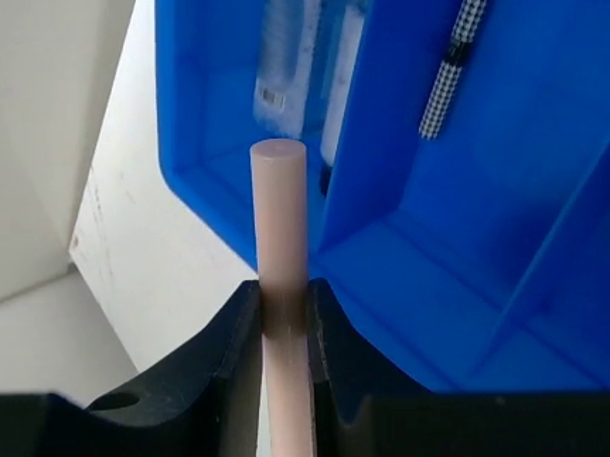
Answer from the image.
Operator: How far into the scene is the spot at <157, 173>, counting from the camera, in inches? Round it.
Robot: That's 19in.
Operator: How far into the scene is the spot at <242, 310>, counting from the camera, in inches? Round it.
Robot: That's 5in.
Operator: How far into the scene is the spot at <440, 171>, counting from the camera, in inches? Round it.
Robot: That's 10in.
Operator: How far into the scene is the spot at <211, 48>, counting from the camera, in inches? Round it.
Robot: That's 9in.
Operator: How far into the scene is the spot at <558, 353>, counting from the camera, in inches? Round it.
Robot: That's 9in.
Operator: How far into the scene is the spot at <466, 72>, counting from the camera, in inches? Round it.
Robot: That's 9in.
